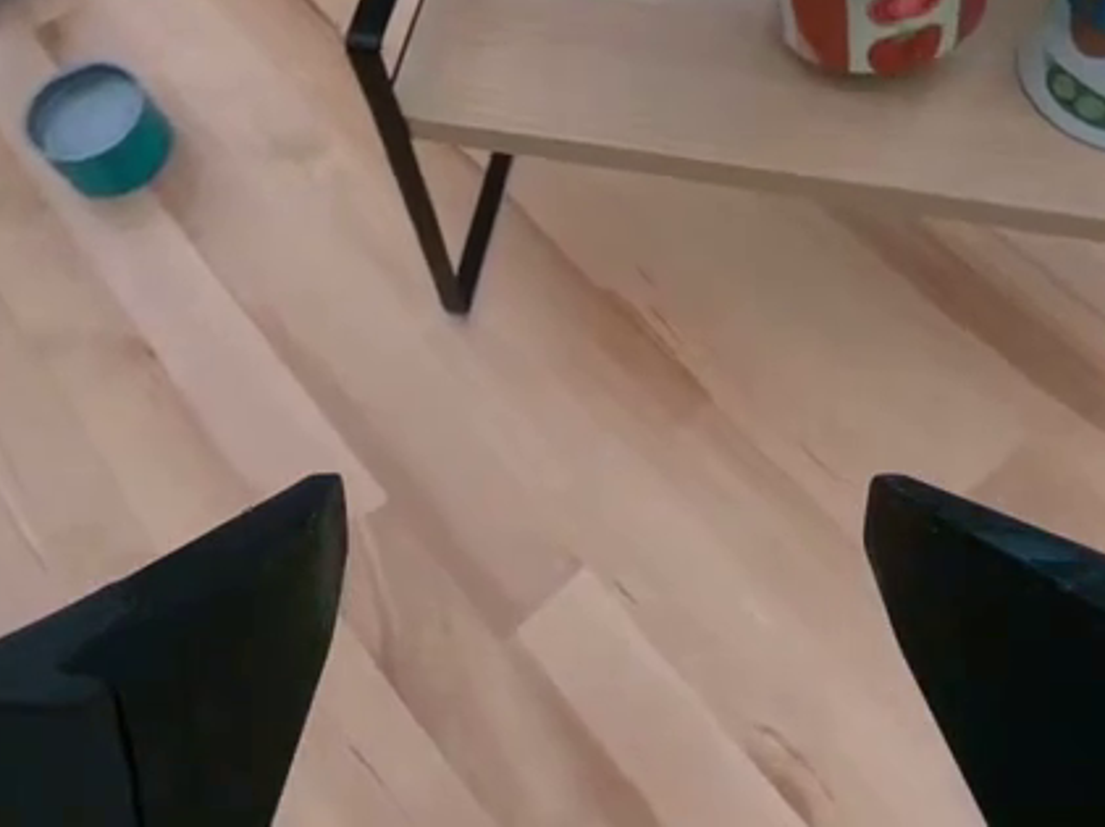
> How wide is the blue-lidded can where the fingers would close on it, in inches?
Just about 2.8 in.
